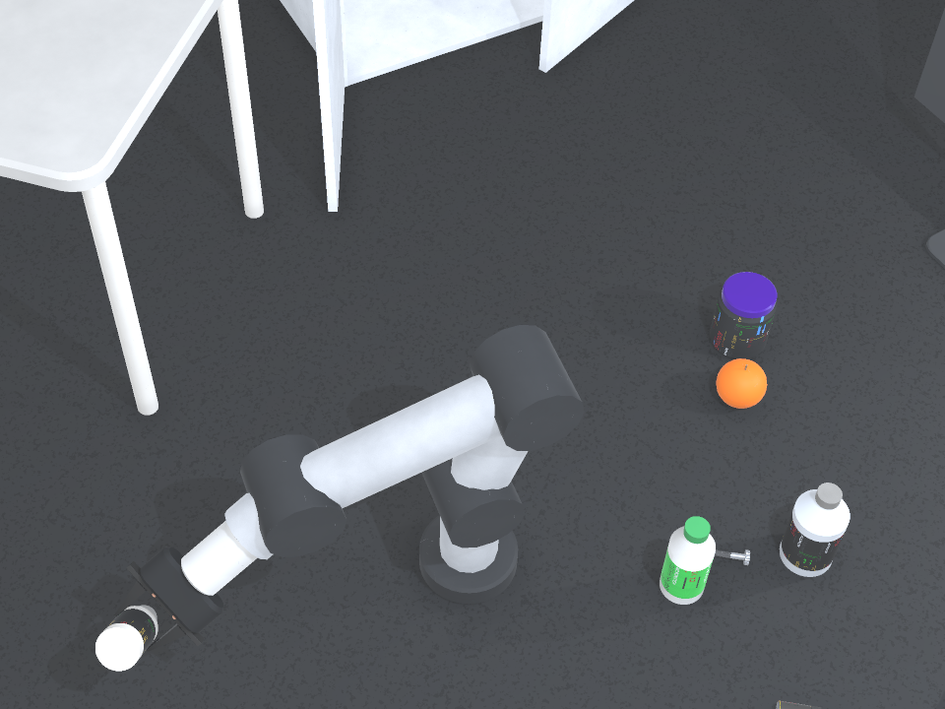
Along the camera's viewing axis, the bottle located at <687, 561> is 1.76 meters out.
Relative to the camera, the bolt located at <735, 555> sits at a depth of 1.87 meters.
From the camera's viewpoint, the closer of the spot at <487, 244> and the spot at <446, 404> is the spot at <446, 404>.
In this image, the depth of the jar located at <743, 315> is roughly 2.00 meters.
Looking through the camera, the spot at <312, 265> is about 2.16 meters away.
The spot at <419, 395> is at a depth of 2.02 meters.
